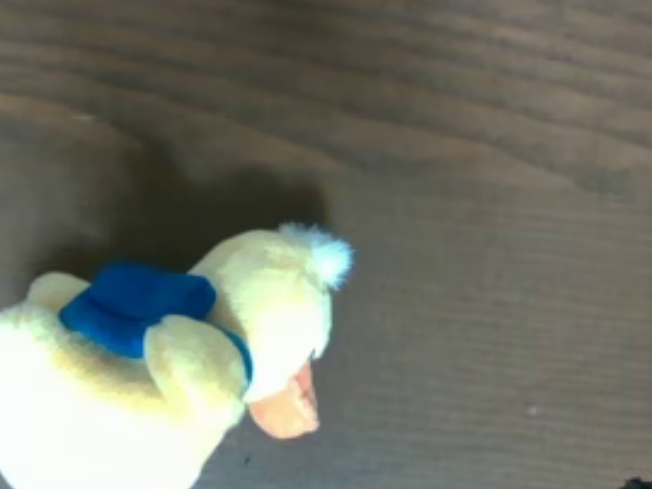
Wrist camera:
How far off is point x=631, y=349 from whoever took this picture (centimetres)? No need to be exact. about 31 centimetres
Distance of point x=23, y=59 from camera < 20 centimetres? no
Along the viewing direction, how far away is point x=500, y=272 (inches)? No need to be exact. about 12 inches
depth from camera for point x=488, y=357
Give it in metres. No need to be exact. about 0.30 metres
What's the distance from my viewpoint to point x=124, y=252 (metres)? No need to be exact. about 0.28 metres
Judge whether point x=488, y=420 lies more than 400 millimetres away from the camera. no
